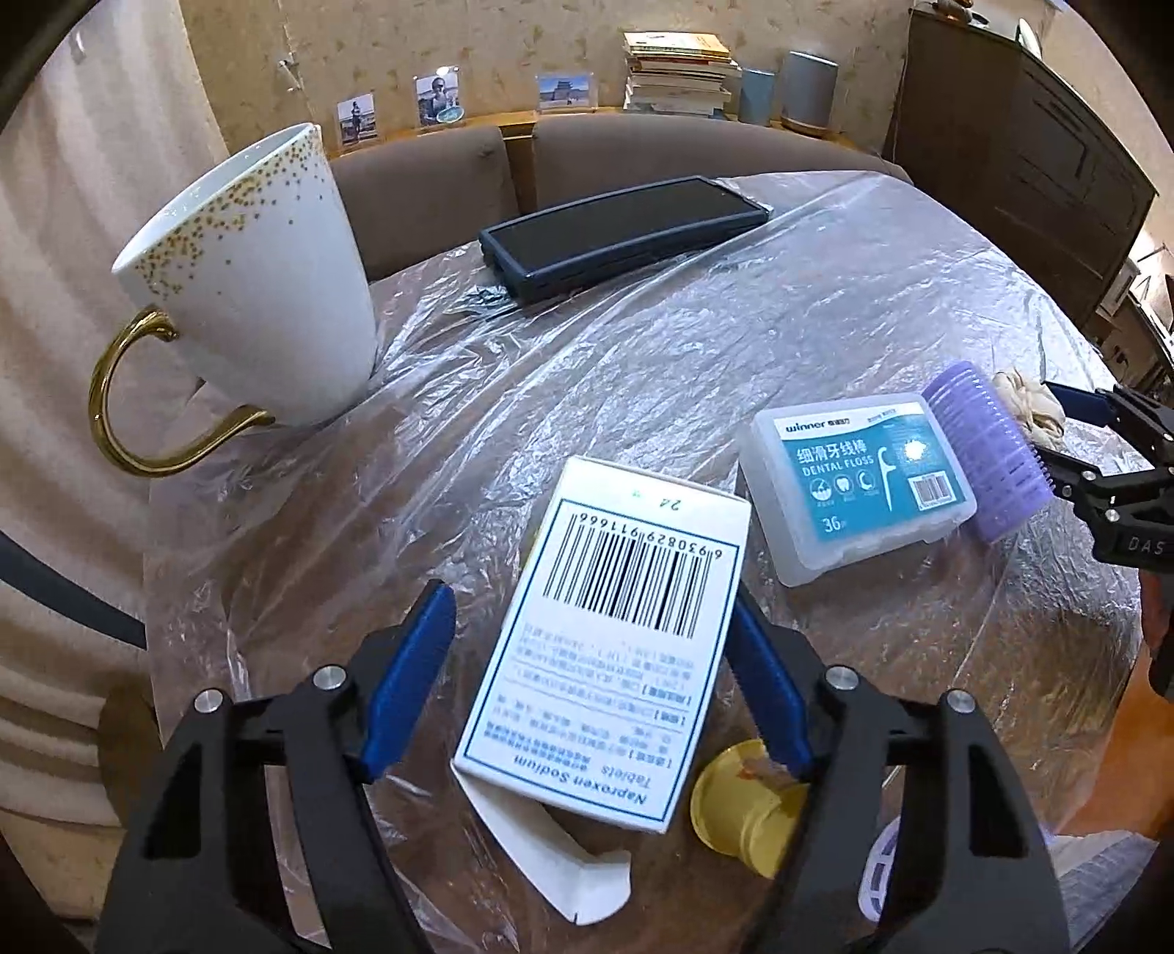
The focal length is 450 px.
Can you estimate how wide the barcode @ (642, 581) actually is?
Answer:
1.6 cm or so.
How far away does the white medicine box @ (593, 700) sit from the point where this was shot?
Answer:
Its depth is about 6.4 cm.
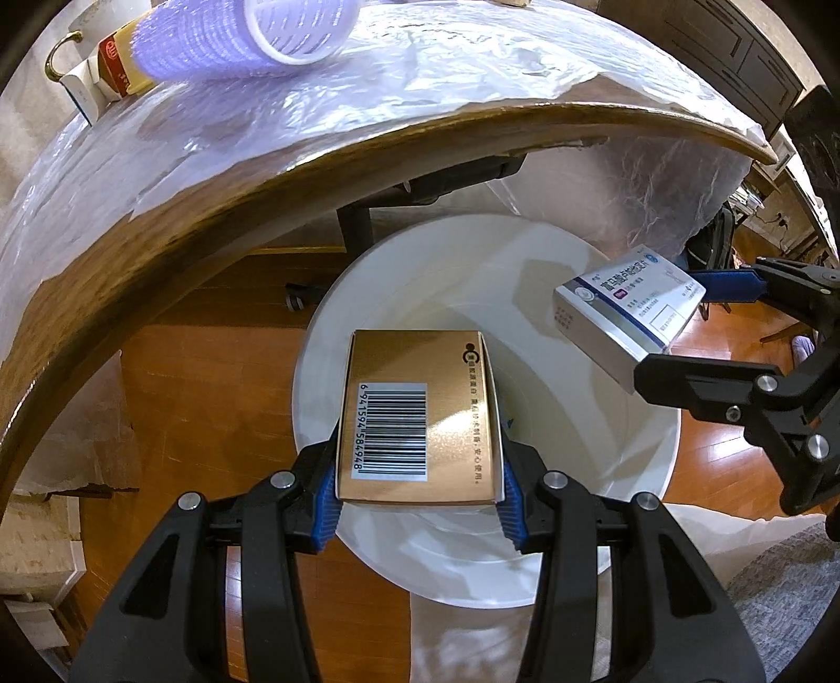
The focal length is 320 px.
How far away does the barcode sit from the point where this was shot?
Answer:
Its depth is about 7.8 cm.
